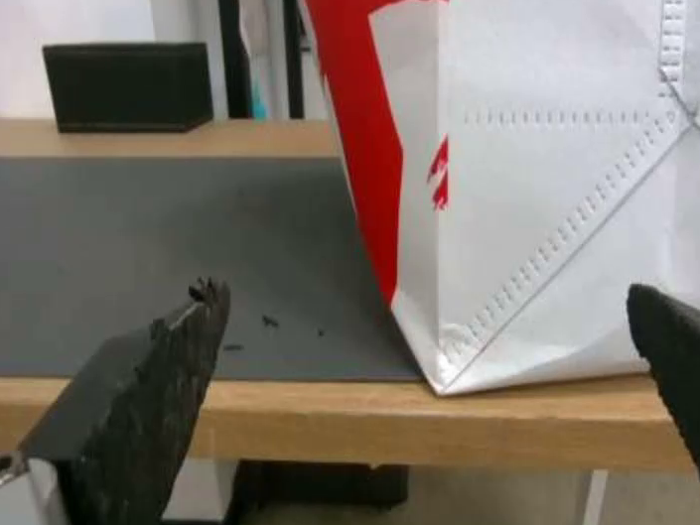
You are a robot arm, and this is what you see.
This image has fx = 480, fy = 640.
Of pixel (465, 104) and pixel (288, 166), the shallower in depth is pixel (465, 104).
Of pixel (13, 253) and pixel (307, 324), the one sitting further away is pixel (13, 253).
Judging by eye, pixel (102, 454) is 7.9 centimeters from the camera.
Between pixel (443, 459) and pixel (345, 498), the one more in the foreground is pixel (443, 459).
As the crow flies, pixel (465, 104) to pixel (288, 166) is 42.7 centimeters.
As the crow flies, pixel (345, 498) to pixel (307, 324) is 101.6 centimeters.
